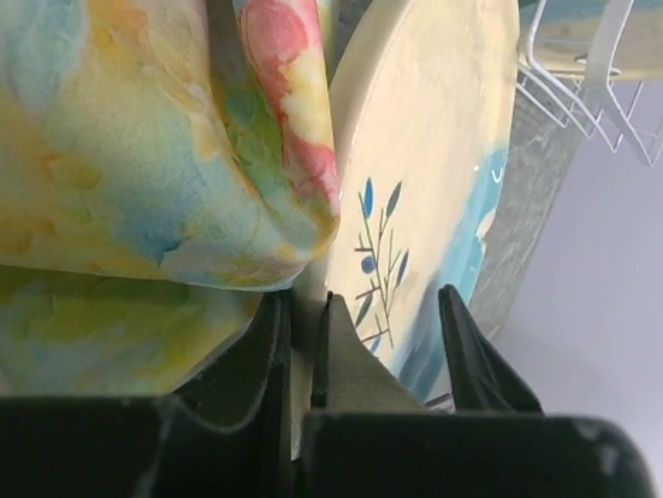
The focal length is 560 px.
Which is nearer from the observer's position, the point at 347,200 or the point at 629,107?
the point at 347,200

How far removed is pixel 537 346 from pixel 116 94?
81.0cm

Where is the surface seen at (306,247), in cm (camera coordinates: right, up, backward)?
(-0.6, 0.0, -13.2)

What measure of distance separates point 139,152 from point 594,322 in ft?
2.62

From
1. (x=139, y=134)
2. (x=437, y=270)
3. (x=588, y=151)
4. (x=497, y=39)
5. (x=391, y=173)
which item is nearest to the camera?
(x=139, y=134)

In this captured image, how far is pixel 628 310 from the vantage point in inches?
30.04

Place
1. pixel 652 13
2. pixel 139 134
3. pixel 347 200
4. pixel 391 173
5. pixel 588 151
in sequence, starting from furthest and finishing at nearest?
1. pixel 588 151
2. pixel 652 13
3. pixel 391 173
4. pixel 347 200
5. pixel 139 134

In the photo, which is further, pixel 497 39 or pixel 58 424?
pixel 497 39

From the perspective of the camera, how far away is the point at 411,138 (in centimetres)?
18.7

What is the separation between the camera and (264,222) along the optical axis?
125 millimetres

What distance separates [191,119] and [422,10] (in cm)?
8.4

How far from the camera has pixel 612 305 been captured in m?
0.77

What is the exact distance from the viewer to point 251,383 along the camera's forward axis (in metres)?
0.09

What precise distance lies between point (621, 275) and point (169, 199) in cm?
79.1

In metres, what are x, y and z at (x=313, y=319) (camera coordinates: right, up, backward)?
(-0.004, -0.015, -0.119)

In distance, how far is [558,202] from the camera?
2.683 ft

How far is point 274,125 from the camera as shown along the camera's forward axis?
126mm

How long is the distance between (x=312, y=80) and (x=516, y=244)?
62.5 centimetres

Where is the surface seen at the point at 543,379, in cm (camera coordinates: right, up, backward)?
(31.1, -19.1, -81.2)

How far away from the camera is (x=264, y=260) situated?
0.13 metres

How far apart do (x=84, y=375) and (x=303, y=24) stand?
0.345ft

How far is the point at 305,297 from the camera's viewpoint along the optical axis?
13.6 centimetres

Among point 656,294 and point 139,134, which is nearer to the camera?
point 139,134
